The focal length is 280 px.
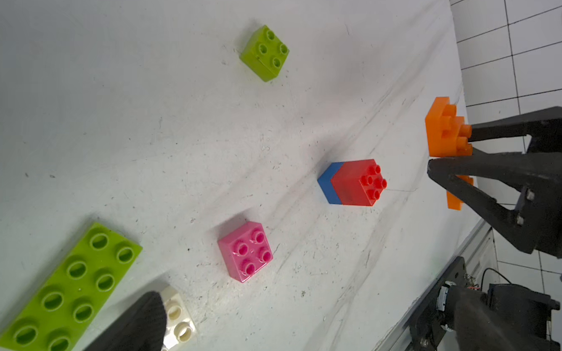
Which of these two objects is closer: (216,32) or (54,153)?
(54,153)

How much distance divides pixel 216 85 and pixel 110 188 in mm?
104

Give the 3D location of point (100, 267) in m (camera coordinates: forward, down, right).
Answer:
(0.186, 0.050, -0.105)

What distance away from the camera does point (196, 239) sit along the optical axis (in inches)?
9.05

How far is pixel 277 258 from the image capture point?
27.5cm

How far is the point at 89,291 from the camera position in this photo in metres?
0.184

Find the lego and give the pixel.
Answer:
[246, 250]

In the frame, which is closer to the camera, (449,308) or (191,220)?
(191,220)

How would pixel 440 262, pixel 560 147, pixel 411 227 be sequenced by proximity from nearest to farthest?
pixel 560 147 < pixel 411 227 < pixel 440 262

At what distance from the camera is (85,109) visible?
188mm

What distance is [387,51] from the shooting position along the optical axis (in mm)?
396

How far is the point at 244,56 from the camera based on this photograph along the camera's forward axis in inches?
9.61

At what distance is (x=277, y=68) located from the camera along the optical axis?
0.817ft

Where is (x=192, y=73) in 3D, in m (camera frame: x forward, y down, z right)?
(0.226, -0.076, -0.068)

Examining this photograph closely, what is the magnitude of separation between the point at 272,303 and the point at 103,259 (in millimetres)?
144

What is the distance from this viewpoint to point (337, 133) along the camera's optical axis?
328 mm

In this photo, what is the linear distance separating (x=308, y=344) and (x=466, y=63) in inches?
24.70

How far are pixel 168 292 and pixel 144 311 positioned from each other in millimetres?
133
